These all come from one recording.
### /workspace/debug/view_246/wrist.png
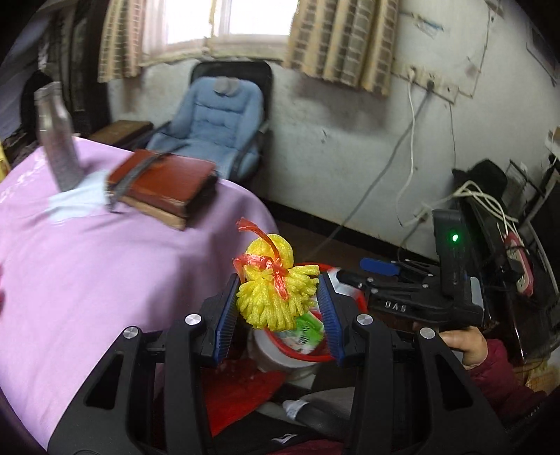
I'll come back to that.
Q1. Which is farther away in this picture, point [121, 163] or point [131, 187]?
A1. point [121, 163]

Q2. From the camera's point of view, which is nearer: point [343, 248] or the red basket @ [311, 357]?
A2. the red basket @ [311, 357]

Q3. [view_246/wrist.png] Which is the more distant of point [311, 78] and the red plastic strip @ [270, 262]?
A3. point [311, 78]

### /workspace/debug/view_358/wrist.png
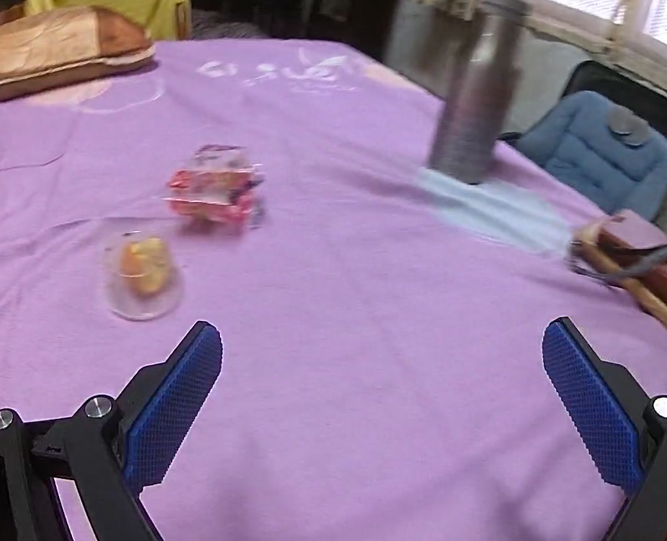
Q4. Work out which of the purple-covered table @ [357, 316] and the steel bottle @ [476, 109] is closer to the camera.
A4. the purple-covered table

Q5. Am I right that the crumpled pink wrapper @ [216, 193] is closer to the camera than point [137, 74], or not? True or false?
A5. true

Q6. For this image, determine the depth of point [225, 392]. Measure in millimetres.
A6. 199 millimeters

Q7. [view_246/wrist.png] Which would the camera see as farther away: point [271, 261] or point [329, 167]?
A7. point [329, 167]

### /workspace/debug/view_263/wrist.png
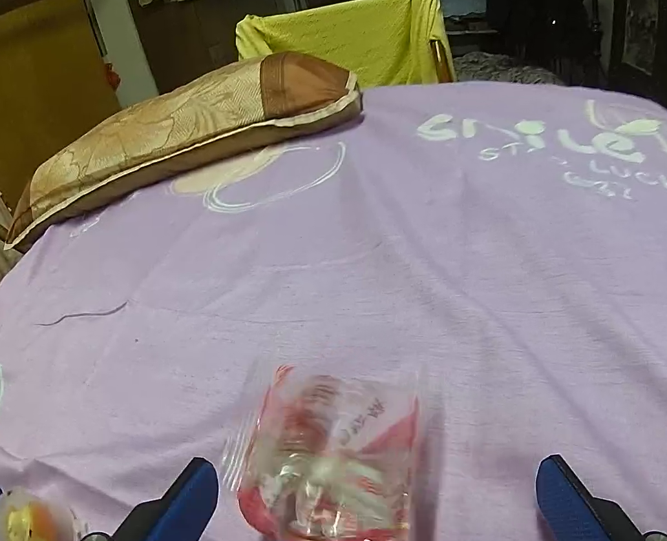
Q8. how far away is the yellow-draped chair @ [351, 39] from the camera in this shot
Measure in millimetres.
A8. 999 millimeters

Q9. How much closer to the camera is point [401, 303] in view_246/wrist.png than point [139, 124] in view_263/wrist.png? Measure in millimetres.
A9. 325 millimeters

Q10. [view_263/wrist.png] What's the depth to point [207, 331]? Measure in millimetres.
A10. 223 millimeters

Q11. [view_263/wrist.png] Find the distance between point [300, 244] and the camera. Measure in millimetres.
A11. 271 millimeters

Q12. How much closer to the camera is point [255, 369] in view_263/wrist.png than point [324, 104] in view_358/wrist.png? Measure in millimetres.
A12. 330 millimeters

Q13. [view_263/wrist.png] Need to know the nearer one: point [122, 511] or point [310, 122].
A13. point [122, 511]

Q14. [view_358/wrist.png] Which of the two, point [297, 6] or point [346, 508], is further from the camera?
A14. point [297, 6]

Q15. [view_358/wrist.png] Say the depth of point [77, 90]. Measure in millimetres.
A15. 469 millimeters

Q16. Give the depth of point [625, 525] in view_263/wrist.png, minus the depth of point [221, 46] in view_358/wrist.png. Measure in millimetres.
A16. -623 millimeters

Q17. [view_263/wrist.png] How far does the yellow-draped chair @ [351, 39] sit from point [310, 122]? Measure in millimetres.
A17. 735 millimeters

